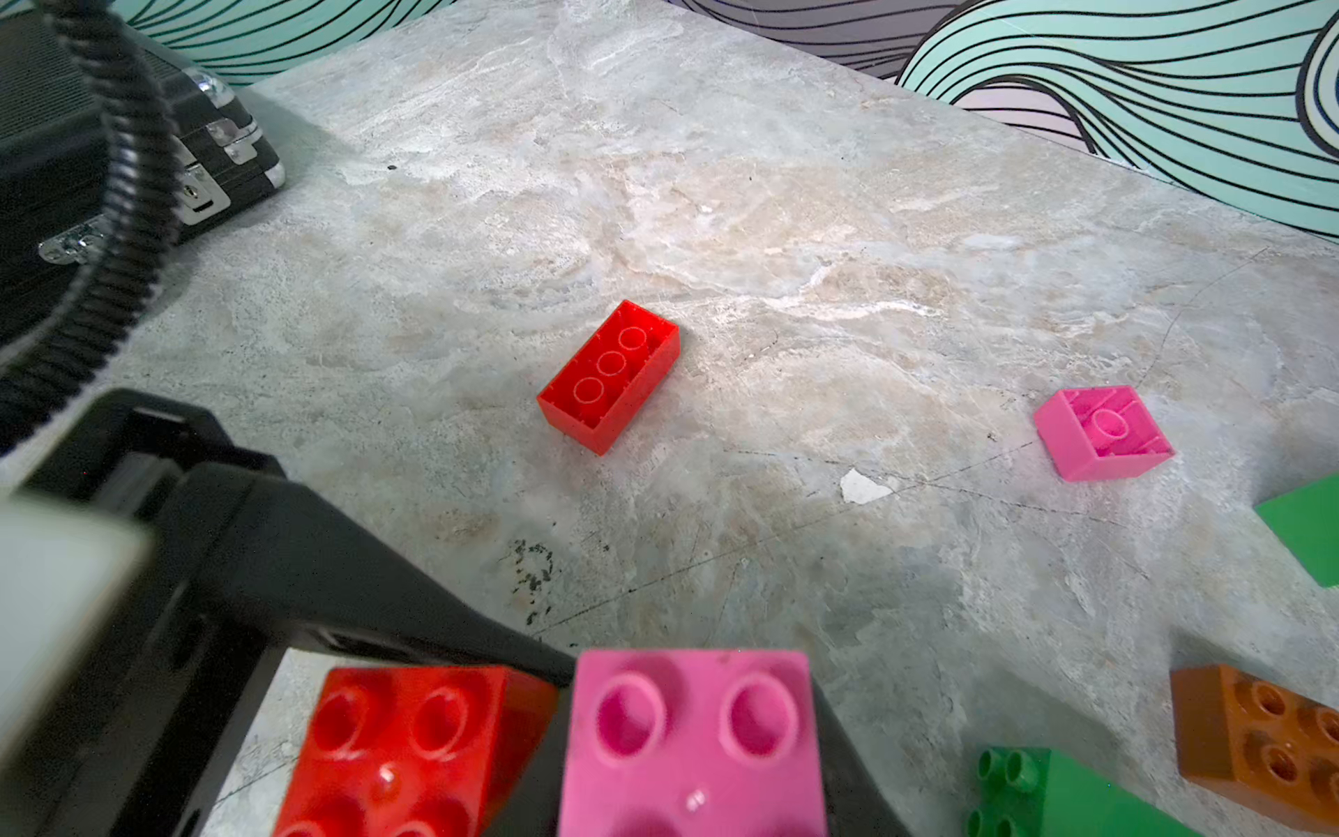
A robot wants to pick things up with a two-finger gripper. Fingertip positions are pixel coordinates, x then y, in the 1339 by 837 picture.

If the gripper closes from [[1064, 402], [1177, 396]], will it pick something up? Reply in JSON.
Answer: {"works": false, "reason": "finger_hits_object"}

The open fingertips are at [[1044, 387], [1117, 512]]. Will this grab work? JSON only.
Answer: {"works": true}

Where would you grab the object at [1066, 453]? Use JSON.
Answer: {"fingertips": [[1051, 375], [1135, 527]]}

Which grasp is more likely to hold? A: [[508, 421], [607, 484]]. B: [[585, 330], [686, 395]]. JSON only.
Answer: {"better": "B", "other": "slips"}

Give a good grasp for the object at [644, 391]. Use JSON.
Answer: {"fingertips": [[528, 402], [700, 369]]}

